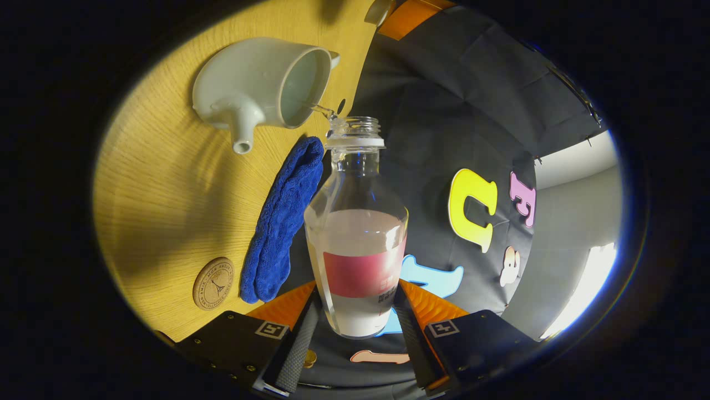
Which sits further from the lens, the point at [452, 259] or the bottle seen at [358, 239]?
the point at [452, 259]
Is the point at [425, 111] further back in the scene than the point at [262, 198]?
yes
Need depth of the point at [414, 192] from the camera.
21.2 inches
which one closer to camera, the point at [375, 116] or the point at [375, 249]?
the point at [375, 249]
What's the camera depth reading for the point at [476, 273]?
20.9 inches
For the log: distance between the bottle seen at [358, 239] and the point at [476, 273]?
28.6 inches
